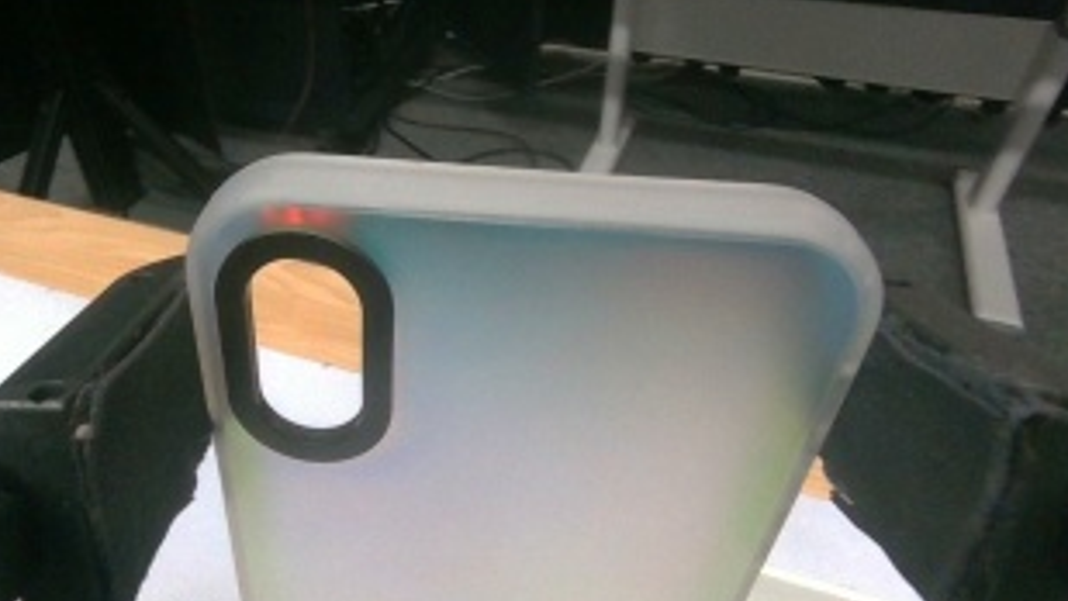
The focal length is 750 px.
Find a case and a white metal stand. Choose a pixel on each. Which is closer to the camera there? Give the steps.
Case: pixel (527, 430), depth ~ 8.1 cm
White metal stand: pixel (838, 15), depth ~ 139.9 cm
Compare the depths: 8.1 < 139.9
Closer: case
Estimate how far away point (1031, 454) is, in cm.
6.3
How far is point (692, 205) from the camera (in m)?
0.069
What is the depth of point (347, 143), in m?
1.761
